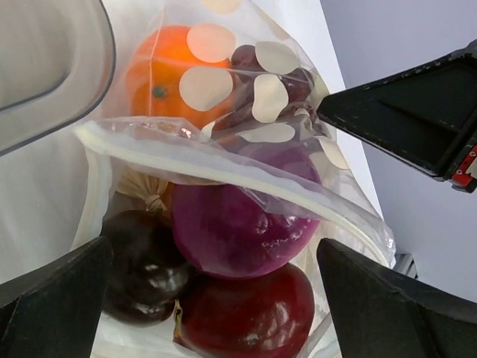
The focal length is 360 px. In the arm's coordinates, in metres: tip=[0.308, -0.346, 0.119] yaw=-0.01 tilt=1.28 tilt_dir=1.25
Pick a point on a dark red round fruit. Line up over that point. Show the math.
Dark red round fruit: at (249, 326)
Spot straight below the gripper: (159, 257)
Error right in the image ≈ 0.040 m
Error up in the image ≈ -0.033 m
Image right, in the arm's axes = (cos(yaw), sin(yaw)) = (cos(-0.01), sin(-0.01)) = (1.000, -0.010)
Image up, in the arm's axes = (-sin(yaw), cos(yaw)) = (0.010, 1.000)
Move = error right × image right + error up × image up = 0.040 × (1.000, -0.010) + (-0.033) × (0.010, 1.000) = (0.040, -0.033) m
Target = tip + move = (0.308, -0.346) + (0.040, -0.033) = (0.348, -0.379) m
Distance to move = √(0.040² + (-0.033)²) = 0.052 m
Lined up already (within 0.02 m)? 0.052 ≥ 0.02, so no
